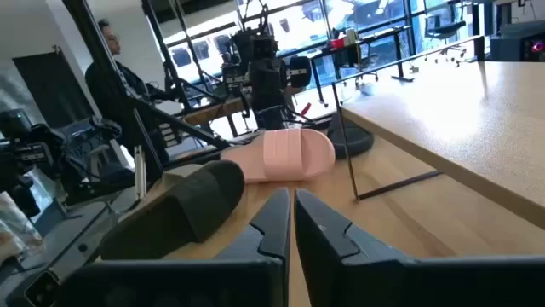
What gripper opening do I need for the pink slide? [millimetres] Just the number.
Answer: 94
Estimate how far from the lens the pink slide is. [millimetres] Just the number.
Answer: 499
